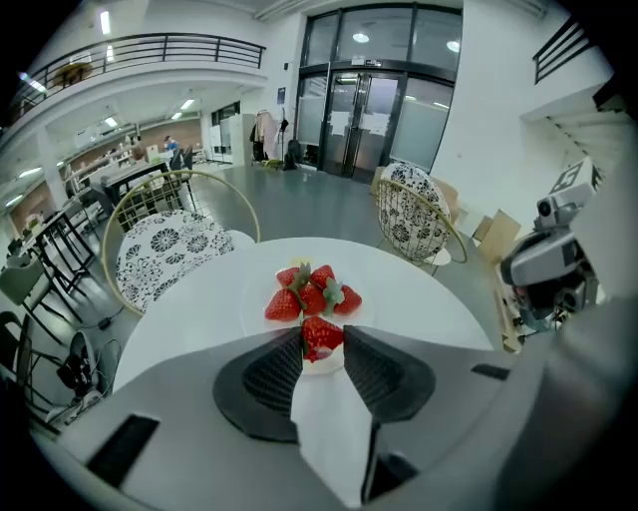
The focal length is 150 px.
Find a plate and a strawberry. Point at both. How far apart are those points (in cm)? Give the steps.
Plate: at (262, 286), depth: about 17.9 cm
Strawberry: at (351, 302), depth: about 15.9 cm
Offset across the image: about 10.7 cm
Depth offset = 17.9 - 15.9 = 2.0 cm
Total distance = sqrt(offset across the image^2 + depth offset^2) = sqrt(10.7^2 + 2.0^2) = 10.9 cm
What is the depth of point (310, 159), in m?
3.565
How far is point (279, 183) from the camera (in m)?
2.786
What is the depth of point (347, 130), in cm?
280.4
